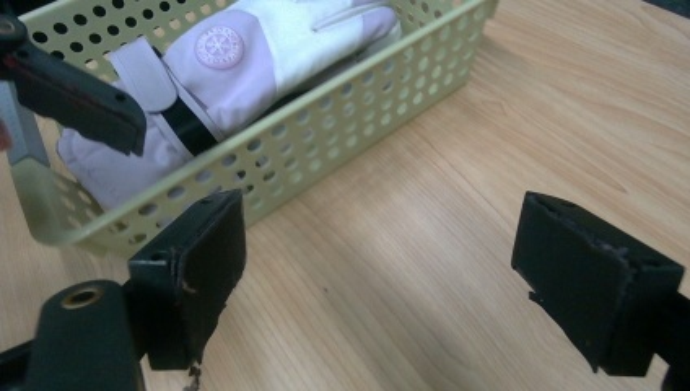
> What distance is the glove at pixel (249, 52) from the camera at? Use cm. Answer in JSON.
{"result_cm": 22.4}
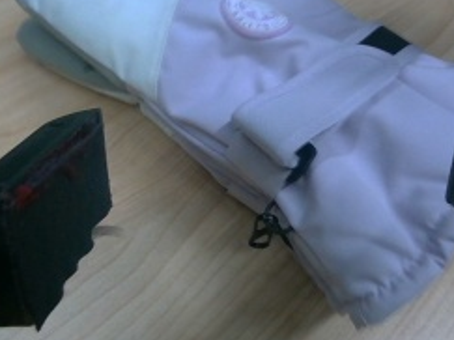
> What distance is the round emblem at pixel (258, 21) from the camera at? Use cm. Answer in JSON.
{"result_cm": 16.8}
